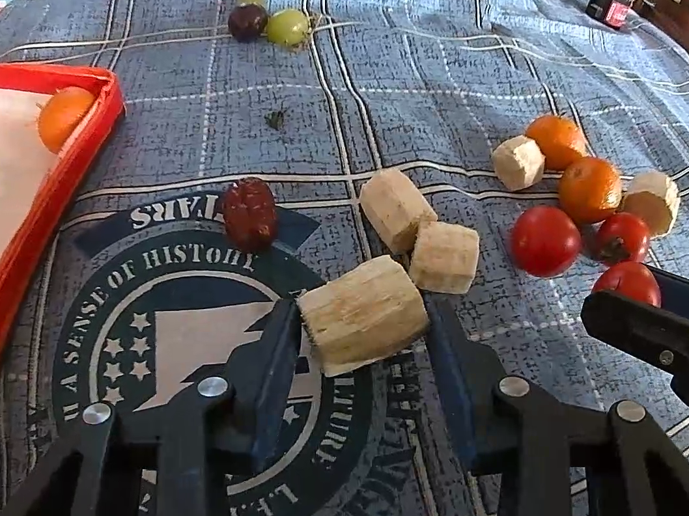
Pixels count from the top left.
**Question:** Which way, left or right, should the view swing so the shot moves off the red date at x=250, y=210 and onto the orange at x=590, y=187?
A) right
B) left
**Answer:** A

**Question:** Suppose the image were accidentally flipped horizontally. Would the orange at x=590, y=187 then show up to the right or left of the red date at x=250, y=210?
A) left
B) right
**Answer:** A

